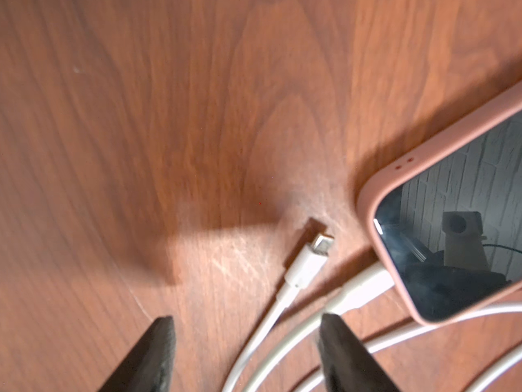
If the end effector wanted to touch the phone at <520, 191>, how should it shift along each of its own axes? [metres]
0.101 metres right / 0.034 metres up / 0.025 metres forward
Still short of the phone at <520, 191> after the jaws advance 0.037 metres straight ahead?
no
